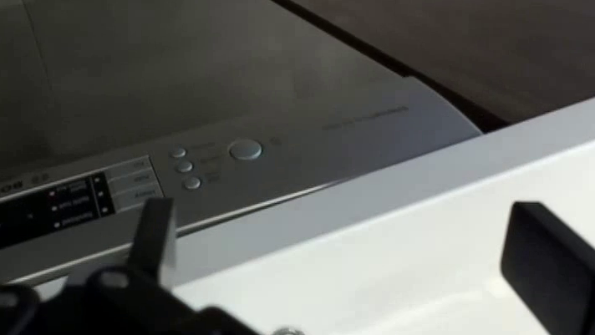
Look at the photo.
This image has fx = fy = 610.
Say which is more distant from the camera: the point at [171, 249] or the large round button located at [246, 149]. the large round button located at [246, 149]
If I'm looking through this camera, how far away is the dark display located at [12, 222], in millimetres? It's roughly 349 millimetres from the lens.
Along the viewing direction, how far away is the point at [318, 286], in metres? Its depth is about 0.329 metres.
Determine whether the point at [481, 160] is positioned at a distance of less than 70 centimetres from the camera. yes
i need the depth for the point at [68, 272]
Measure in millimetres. The camera is 318 millimetres from the point at [68, 272].
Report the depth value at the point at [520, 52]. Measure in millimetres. Approximately 498 millimetres.
